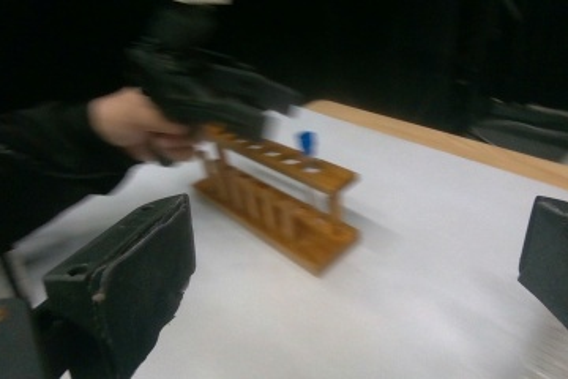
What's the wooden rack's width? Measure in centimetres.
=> Around 9.9 centimeters
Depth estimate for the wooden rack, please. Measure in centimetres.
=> Around 36.5 centimeters
